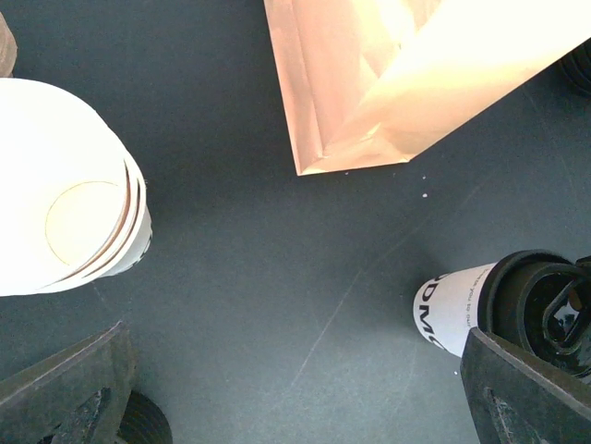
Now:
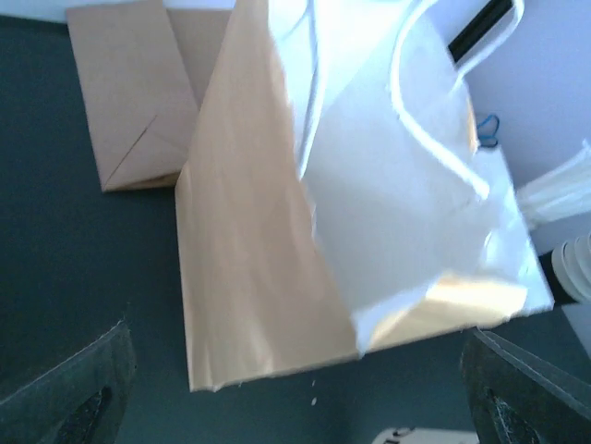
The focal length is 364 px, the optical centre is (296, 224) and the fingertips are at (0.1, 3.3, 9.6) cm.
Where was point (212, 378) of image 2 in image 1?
[322, 140]
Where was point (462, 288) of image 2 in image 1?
out of view
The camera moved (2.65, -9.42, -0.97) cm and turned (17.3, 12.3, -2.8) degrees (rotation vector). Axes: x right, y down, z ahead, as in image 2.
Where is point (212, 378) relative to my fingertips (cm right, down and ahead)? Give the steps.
Same point in image 1: (322, 140)
Lens distortion: small
Corrected for the turn = (322, 140) rotated by (-17.3, -12.3, 2.8) degrees = (245, 251)
Disparity in y = 251 - 378 = -127 px
Pixels from centre = 251 - 224 = 27 px
Depth = (focal length * move down - pixels from centre * move ahead) / disparity = (364 * (-9.42) - 27 * (-0.97)) / (-127) = (-3428.88 - (-26.19)) / (-127) = -3402.69 / (-127) = 26.8 cm
Right of the camera ~ -6.2 cm
Down from the camera ~ 11.5 cm
From the fingertips = (right, down, depth) - fingertips = (-6.2, 11.5, 26.8) - (0.1, 3.3, 9.6) = (-6.3, 8.2, 17.2) cm
Would the fingertips close on that exact spot? no
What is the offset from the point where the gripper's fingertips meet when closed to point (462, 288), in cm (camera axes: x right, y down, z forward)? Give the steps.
Same point in image 1: out of view, so can't triangulate
Estimated depth ~ 14.8 cm
Right of the camera = (x - centre x) * depth / focal length = (462 - 296) * 14.8 / 364 = 6.7 cm
Down from the camera = (y - centre y) * depth / focal length = (288 - 224) * 14.8 / 364 = 2.6 cm
From the fingertips = (right, down, depth) - fingertips = (6.7, 2.6, 14.8) - (0.1, 3.3, 9.6) = (6.6, -0.7, 5.2) cm
Would the fingertips close on that exact spot? no
